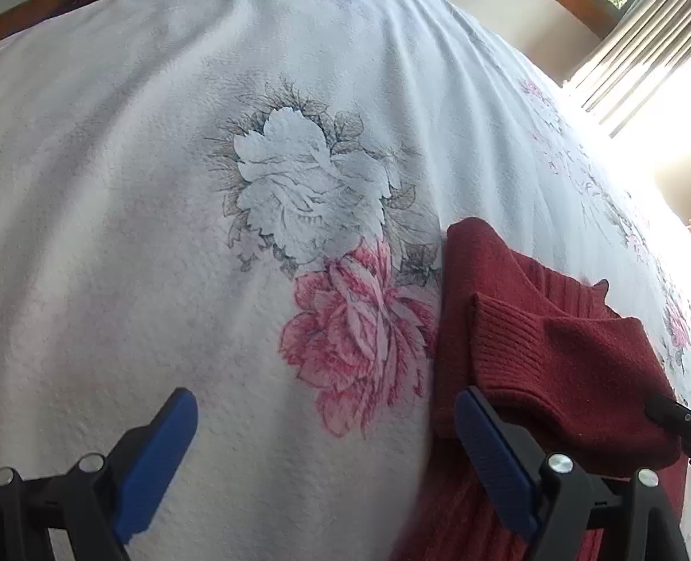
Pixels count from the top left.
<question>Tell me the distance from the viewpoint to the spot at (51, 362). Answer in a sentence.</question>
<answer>It's roughly 11.4 cm from the lens.</answer>
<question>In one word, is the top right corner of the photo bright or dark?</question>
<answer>Bright</answer>
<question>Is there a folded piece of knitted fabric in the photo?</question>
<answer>Yes, a folded knitted item is lying on the right side.</answer>
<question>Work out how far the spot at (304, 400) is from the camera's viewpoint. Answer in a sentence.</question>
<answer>Its depth is about 16.1 cm.</answer>
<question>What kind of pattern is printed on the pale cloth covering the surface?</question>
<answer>It has a floral pattern of large blossoms with leaves.</answer>
